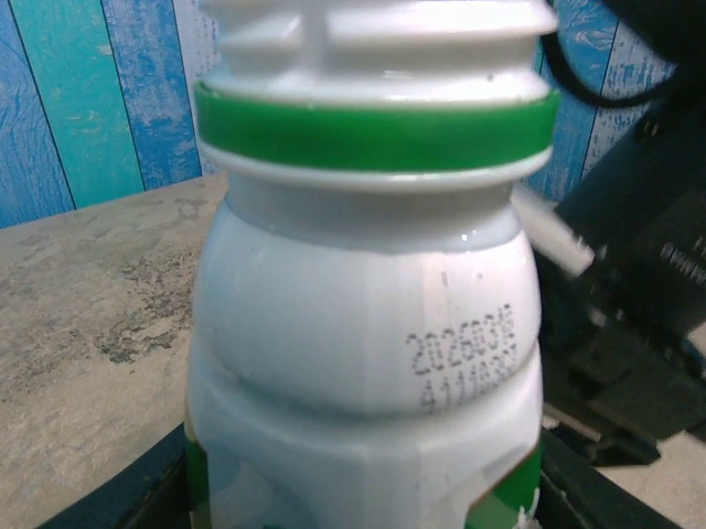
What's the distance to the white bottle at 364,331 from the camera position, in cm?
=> 4.9
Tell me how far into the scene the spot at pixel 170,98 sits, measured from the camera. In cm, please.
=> 61.0
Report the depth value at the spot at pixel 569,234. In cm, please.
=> 12.9
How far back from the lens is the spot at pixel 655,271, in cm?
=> 11.7
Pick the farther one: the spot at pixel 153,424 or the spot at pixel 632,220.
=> spot at pixel 153,424
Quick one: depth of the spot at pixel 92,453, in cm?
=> 22.3
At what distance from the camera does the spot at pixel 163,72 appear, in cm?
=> 59.3
